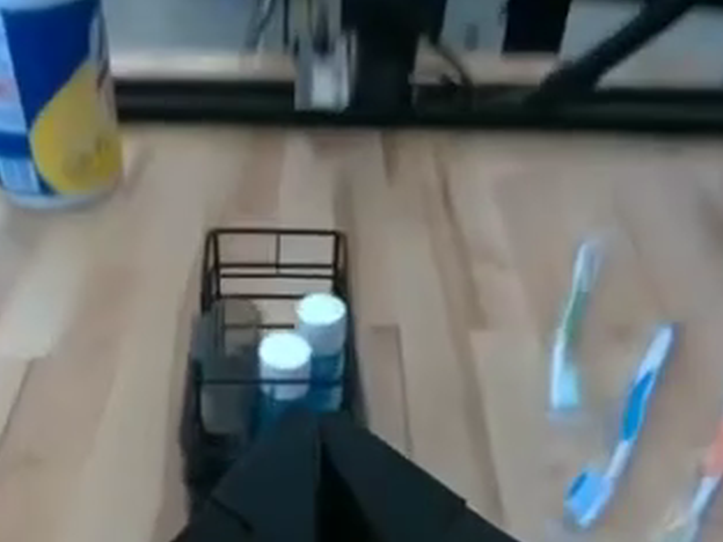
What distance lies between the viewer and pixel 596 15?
1.19 meters

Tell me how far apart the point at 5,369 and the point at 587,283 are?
46.7 centimetres

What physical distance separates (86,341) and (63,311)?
4.9cm

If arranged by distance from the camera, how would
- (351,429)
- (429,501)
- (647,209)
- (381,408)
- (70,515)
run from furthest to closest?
(647,209) → (381,408) → (70,515) → (351,429) → (429,501)

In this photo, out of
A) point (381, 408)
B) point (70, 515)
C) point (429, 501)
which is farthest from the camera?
point (381, 408)

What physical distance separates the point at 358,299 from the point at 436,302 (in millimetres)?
63

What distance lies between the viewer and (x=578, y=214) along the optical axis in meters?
0.76

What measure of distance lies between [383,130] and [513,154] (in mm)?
149

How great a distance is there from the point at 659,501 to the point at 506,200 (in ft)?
1.22

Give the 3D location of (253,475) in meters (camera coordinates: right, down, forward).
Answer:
(-0.012, 0.022, 0.080)

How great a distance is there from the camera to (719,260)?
701 millimetres

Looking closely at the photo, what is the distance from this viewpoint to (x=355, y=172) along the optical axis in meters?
0.81

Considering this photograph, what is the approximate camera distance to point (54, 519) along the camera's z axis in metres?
0.41

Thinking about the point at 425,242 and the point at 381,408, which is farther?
the point at 425,242

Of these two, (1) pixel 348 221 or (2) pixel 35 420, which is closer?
(2) pixel 35 420

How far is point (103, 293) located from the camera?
603mm

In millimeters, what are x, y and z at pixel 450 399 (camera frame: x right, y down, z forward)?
(59, 89, 526)

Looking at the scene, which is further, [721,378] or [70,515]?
[721,378]

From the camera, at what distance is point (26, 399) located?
49.1 cm

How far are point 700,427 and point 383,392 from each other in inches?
8.10

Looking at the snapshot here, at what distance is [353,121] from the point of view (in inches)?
34.36

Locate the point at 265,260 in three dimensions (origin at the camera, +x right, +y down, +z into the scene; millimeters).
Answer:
(-86, -9, 655)

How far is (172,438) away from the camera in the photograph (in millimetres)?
473
